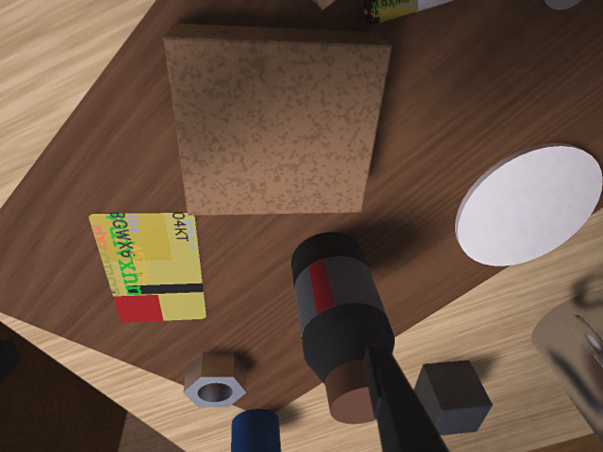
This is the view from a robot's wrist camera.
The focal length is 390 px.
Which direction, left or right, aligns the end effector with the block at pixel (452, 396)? Right.
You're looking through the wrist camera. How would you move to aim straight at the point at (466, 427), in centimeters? 16.6 cm right, then 20.7 cm down.
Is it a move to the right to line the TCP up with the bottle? Yes.
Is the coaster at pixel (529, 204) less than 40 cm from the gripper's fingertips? Yes.
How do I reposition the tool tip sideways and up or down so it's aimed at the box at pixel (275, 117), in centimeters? 2.2 cm right, then 4.9 cm up.
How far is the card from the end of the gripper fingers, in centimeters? Around 13.0 cm.
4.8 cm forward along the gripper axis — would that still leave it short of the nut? Yes.
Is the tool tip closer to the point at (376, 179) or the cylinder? The point at (376, 179).
